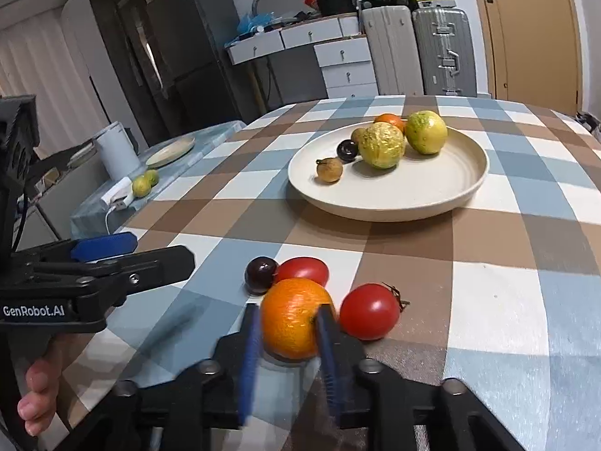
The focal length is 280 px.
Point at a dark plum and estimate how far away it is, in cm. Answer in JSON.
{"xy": [261, 274], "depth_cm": 19.4}
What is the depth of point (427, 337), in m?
0.146
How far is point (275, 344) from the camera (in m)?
0.136
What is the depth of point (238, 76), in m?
2.184
